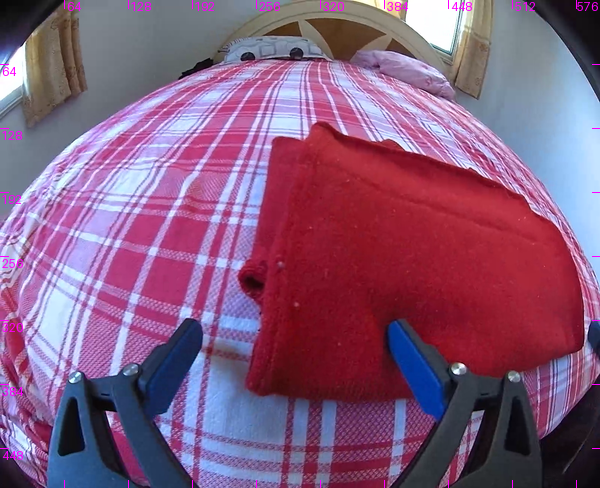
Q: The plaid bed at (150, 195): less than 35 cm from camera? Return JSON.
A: {"answer": true}
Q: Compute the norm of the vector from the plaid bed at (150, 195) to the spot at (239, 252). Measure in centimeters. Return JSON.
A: {"answer_cm": 11.1}
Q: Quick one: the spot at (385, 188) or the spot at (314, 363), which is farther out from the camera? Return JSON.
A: {"answer": "spot at (385, 188)"}
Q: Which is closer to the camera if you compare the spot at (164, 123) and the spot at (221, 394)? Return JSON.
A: {"answer": "spot at (221, 394)"}
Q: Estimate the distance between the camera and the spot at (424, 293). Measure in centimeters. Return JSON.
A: {"answer_cm": 11.9}
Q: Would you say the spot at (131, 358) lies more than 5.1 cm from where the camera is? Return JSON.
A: {"answer": true}
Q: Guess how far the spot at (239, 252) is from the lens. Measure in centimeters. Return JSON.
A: {"answer_cm": 14.5}
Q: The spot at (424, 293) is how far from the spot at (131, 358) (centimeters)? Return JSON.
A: {"answer_cm": 17.2}
